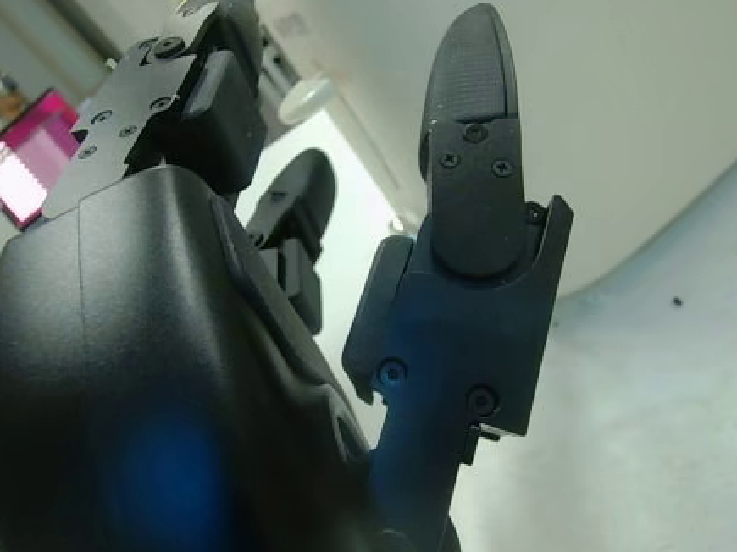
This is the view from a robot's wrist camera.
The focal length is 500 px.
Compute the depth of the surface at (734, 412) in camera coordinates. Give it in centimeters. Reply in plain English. The camera is separated from the surface at (734, 412) by 14.5 centimeters.
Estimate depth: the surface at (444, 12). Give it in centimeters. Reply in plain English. In this image, the depth of the surface at (444, 12) is roughly 15.6 centimeters.
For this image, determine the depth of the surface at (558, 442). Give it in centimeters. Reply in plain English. The surface at (558, 442) lies at roughly 17.0 centimeters from the camera.
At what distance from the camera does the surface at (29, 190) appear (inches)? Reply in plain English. Relative to the camera, the surface at (29, 190) sits at a depth of 60.8 inches.
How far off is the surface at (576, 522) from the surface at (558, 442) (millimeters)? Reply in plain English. The segment joining the surface at (558, 442) and the surface at (576, 522) has a length of 27 millimeters.
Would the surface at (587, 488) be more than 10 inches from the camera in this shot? No
